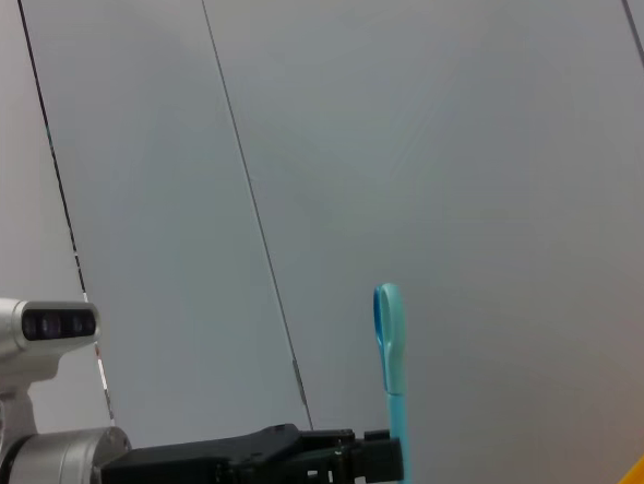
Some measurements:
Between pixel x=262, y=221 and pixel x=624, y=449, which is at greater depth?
pixel x=262, y=221
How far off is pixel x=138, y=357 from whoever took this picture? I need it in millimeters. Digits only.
894
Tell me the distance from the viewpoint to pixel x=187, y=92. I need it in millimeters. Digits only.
758
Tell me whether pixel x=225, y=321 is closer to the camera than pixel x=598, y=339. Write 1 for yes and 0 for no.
0
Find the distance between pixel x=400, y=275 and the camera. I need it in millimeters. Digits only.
587
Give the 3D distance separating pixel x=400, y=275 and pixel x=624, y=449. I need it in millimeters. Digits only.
218
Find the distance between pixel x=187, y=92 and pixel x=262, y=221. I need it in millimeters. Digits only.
184
